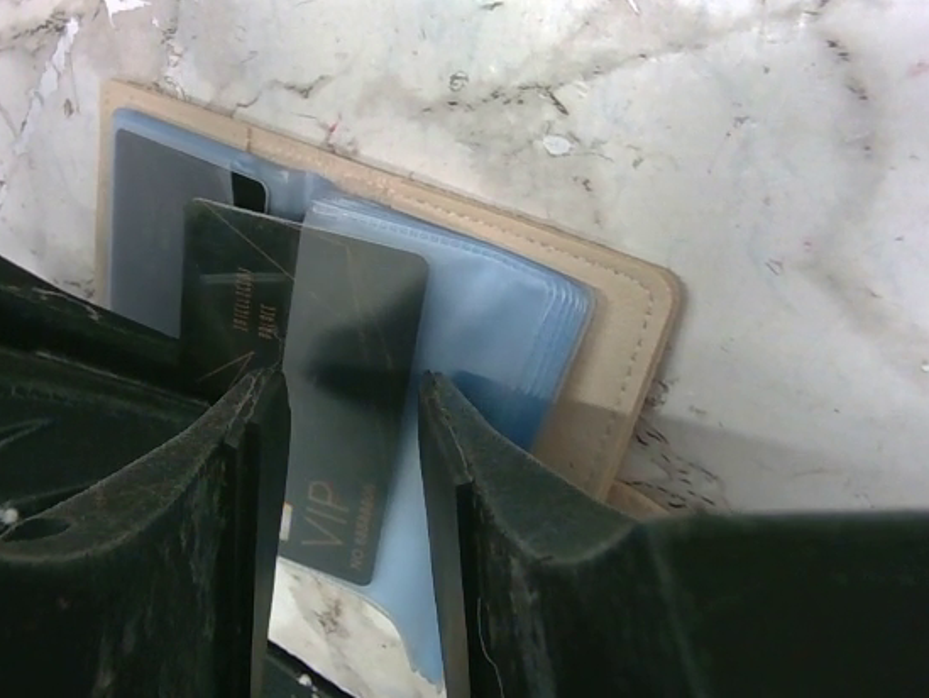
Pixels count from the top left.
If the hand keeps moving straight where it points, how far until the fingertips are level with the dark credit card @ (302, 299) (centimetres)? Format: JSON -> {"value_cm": 1.9}
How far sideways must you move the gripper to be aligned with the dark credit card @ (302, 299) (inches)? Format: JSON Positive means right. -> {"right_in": -0.4}
